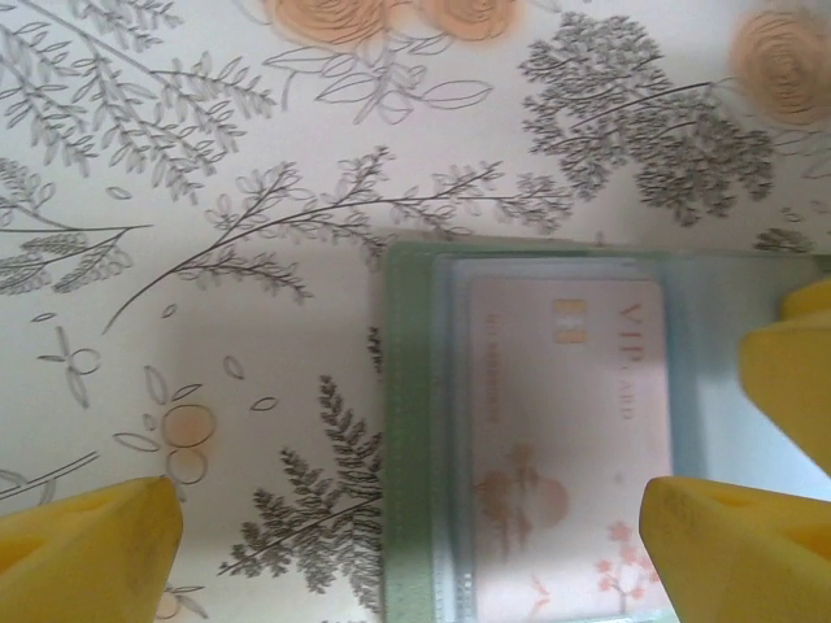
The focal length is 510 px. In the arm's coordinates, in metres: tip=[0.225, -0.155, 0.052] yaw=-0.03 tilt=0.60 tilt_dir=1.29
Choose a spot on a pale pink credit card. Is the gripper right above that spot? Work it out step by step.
Pale pink credit card: at (569, 401)
Going straight down, the gripper lands at: (407, 466)
Offset right in the image ~ 0.043 m
Offset up in the image ~ 0.015 m
Image right, in the arm's axes = (cos(yaw), sin(yaw)) = (cos(-0.03), sin(-0.03)) = (1.000, -0.030)
Image up, in the arm's axes = (-sin(yaw), cos(yaw)) = (0.030, 1.000)
Move = offset right * image right + offset up * image up = 0.043 * (1.000, -0.030) + 0.015 * (0.030, 1.000) = (0.043, 0.014) m
Goal = tip + move = (0.225, -0.155) + (0.043, 0.014) = (0.268, -0.141) m
Length of the move = sqrt(0.043**2 + 0.014**2) = 0.045 m
Lined up (within 0.02 m)? 0.045 >= 0.02, so no
